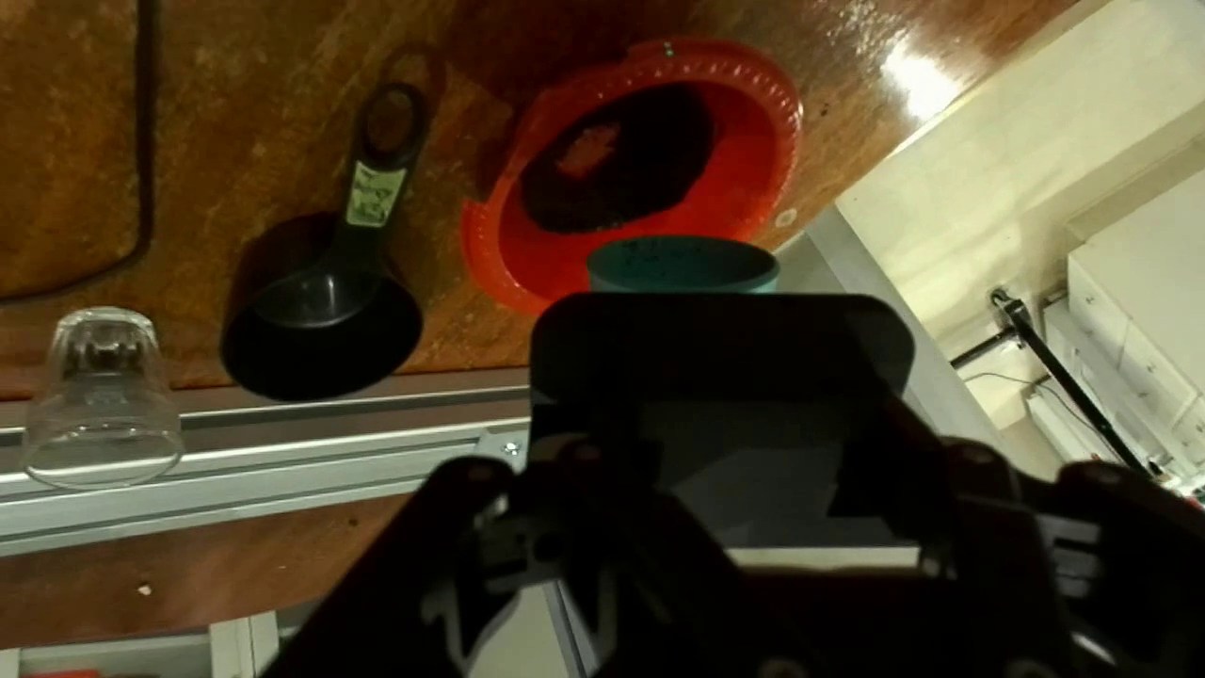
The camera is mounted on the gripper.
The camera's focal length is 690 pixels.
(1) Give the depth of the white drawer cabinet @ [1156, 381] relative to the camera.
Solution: Somewhere near 260.9 centimeters.
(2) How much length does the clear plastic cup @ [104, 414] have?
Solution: About 7.4 centimeters, I think.
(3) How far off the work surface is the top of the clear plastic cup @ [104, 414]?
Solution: It reaches 6.4 centimeters.
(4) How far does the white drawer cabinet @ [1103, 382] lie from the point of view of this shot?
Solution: I'd say 313.3 centimeters.
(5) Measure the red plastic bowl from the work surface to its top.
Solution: I'd say 4.8 centimeters.
